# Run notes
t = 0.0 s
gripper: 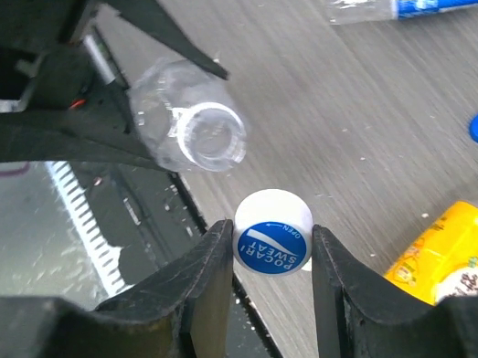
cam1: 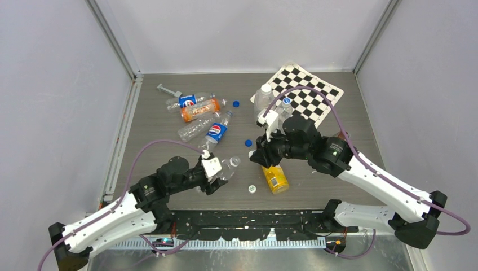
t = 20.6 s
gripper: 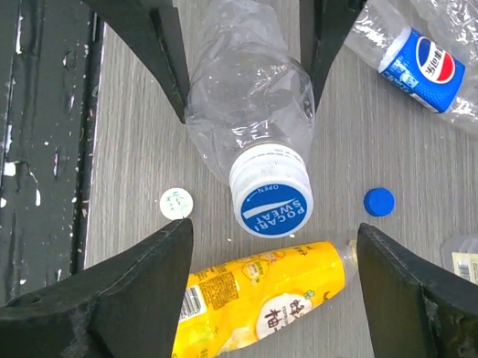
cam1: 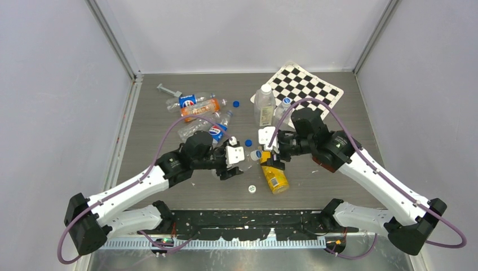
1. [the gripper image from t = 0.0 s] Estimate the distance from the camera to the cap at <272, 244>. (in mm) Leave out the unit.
137
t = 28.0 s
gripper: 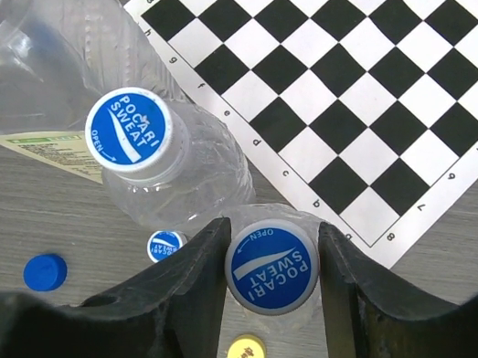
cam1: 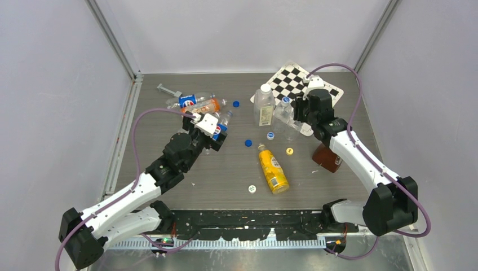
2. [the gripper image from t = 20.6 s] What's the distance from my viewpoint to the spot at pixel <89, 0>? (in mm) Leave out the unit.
137
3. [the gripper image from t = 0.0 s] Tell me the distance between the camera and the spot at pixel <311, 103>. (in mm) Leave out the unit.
410
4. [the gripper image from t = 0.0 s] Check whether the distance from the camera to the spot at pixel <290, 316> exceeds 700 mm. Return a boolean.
false
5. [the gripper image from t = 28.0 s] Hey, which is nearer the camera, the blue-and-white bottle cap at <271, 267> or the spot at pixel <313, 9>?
blue-and-white bottle cap at <271, 267>
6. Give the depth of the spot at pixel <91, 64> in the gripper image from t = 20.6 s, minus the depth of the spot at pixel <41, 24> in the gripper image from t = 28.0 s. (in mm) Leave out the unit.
223
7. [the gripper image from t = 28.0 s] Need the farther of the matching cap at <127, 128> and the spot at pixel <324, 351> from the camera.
spot at pixel <324, 351>
